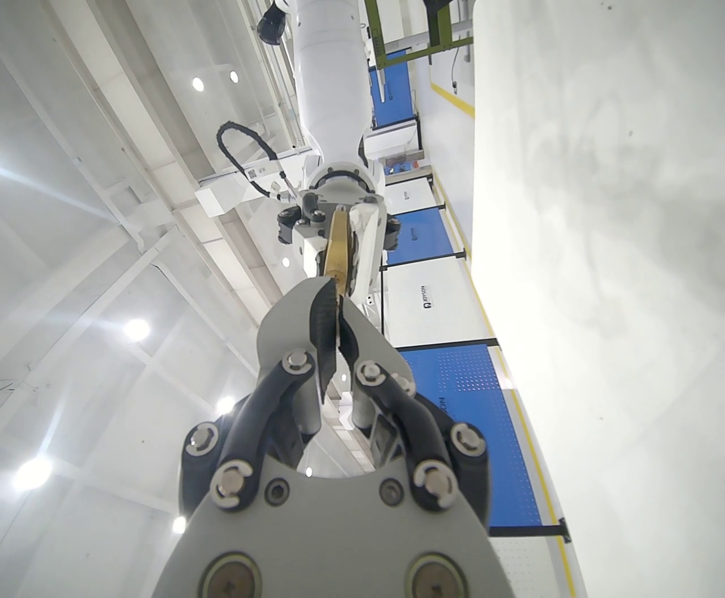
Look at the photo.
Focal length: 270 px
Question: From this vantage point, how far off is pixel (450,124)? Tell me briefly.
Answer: The depth of pixel (450,124) is 10.7 feet.

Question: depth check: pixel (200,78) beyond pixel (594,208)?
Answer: Yes

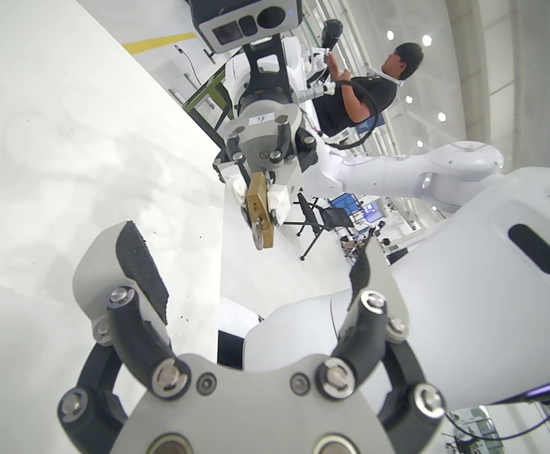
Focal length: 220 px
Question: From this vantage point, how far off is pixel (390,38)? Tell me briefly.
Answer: The depth of pixel (390,38) is 13.7 feet.

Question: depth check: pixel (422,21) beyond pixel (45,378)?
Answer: Yes

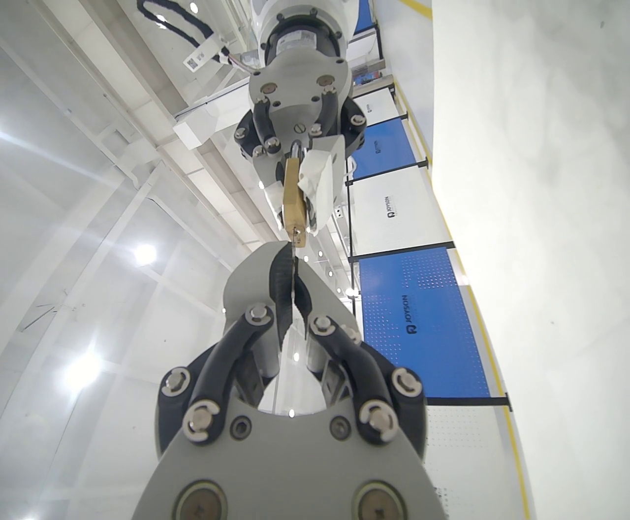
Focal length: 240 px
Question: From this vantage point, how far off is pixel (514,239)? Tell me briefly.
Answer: The depth of pixel (514,239) is 1.0 feet.

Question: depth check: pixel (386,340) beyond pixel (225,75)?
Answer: No

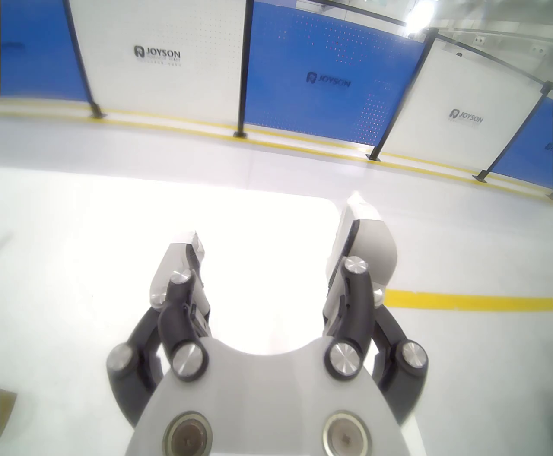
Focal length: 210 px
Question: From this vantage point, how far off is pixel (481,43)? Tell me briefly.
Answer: The depth of pixel (481,43) is 4.8 feet.

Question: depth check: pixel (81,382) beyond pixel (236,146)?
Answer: No

